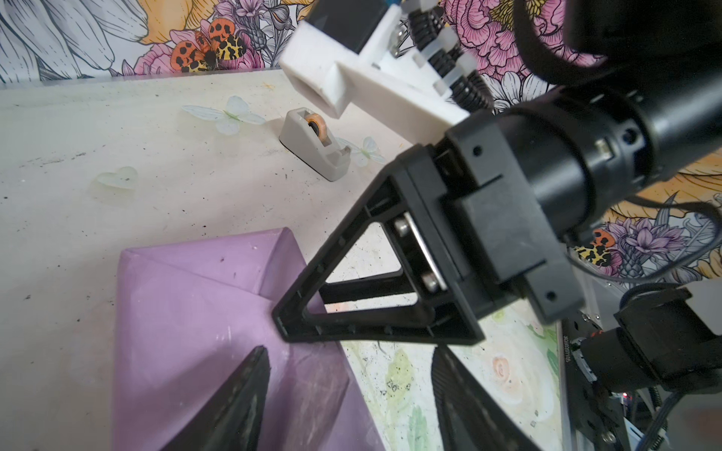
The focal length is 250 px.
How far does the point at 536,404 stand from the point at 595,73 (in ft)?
1.13

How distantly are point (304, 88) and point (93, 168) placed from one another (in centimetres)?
29.6

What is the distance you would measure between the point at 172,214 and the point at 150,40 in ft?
1.05

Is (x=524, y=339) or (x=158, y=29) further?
(x=158, y=29)

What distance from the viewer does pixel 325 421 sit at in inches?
3.89

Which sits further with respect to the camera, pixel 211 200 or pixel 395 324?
pixel 211 200

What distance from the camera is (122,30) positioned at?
36.8 centimetres

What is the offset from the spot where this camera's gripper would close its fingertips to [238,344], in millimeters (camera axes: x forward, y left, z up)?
(8, 45, 3)

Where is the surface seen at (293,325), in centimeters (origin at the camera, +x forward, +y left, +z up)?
(11.4, 2.6, -4.6)

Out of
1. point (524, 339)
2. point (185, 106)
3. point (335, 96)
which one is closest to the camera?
point (335, 96)

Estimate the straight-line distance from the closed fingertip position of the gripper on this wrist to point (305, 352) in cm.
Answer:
2.6

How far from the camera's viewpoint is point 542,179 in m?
0.10

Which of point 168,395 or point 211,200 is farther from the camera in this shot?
point 211,200

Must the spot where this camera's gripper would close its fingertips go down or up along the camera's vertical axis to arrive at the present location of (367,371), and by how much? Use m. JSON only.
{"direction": "down", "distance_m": 0.090}

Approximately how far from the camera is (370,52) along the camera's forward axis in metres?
0.11

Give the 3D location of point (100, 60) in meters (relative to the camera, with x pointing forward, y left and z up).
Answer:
(0.369, 0.367, 0.214)

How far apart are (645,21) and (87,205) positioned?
1.275 feet

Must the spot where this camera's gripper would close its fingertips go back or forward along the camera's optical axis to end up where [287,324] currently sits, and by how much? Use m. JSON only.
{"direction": "forward", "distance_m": 0.019}

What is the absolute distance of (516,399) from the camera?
291 mm

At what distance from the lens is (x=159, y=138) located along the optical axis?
330mm

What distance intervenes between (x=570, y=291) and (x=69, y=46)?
56.4 cm

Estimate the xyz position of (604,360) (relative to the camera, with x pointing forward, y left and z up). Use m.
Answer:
(0.322, -0.321, -0.170)

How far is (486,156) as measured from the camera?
0.08 metres

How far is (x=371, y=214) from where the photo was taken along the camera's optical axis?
0.312 ft

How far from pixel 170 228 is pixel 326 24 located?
0.817 ft

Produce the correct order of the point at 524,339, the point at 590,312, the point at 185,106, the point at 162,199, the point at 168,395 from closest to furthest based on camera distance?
the point at 168,395 < the point at 162,199 < the point at 524,339 < the point at 185,106 < the point at 590,312

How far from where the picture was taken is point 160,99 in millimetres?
377
